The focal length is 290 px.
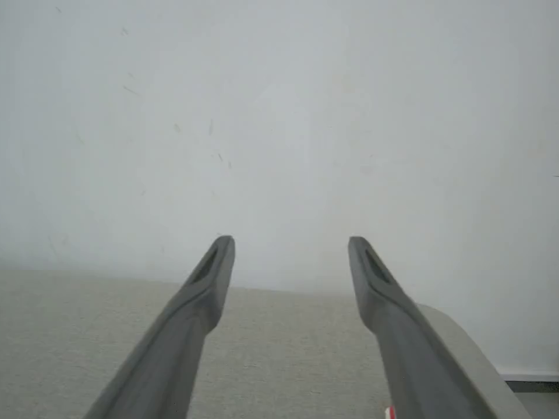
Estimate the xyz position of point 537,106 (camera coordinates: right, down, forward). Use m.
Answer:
(0.460, -0.183, 0.475)

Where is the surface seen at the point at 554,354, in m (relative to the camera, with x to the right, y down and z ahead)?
(0.699, 0.371, 0.670)

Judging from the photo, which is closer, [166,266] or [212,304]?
[212,304]

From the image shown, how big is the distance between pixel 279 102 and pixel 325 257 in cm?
32.6

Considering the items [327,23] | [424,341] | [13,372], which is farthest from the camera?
[327,23]

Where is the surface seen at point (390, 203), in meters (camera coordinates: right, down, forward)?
(0.220, -0.011, 0.561)

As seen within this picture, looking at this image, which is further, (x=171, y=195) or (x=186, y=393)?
(x=171, y=195)

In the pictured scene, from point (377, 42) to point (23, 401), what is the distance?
0.65 metres

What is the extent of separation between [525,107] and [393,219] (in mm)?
304

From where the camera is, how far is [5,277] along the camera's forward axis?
48.8 centimetres

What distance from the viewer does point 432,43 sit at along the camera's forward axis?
457mm

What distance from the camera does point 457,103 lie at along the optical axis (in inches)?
19.14

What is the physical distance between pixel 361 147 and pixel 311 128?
0.329 feet

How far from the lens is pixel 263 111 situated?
1.699 ft

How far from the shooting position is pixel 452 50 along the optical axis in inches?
18.03

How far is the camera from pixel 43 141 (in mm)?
569

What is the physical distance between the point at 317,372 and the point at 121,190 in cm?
50.3

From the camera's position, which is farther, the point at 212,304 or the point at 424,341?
the point at 212,304

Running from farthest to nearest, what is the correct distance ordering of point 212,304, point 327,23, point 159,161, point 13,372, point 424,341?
1. point 159,161
2. point 327,23
3. point 13,372
4. point 212,304
5. point 424,341

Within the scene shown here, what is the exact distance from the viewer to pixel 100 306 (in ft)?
1.39

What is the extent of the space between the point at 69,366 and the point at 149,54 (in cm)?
47.7

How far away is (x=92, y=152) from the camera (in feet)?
1.87

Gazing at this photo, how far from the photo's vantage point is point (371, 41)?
1.521ft
